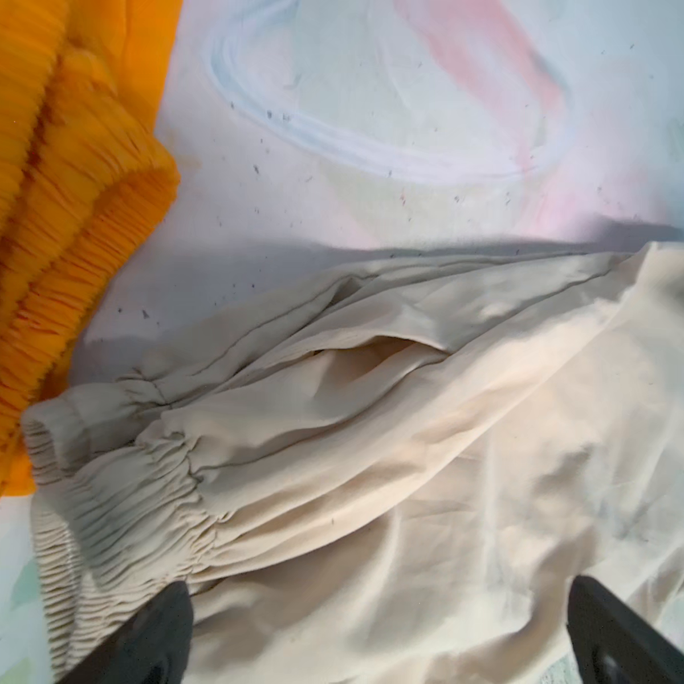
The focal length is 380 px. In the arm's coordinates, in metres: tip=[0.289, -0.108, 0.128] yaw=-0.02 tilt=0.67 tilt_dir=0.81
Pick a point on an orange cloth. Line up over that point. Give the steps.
Orange cloth: at (14, 179)
Where the gripper would land: (295, 506)
Gap right in the image ≈ -0.089 m
Gap up in the image ≈ 0.110 m
Image right, in the arm's axes = (cos(yaw), sin(yaw)) = (cos(-0.02), sin(-0.02)) = (1.000, -0.020)
Image up, in the arm's axes = (-sin(yaw), cos(yaw)) = (0.020, 1.000)
Move = gap right * image right + gap up * image up = -0.089 * (1.000, -0.020) + 0.110 * (0.020, 1.000) = (-0.087, 0.112) m
New position = tip + move = (0.289, -0.108) + (-0.087, 0.112) = (0.202, 0.004) m
Distance to move = sqrt((-0.087)^2 + 0.112^2) = 0.142 m
Lined up before the move (within 0.02 m)? 0.142 >= 0.02, so no
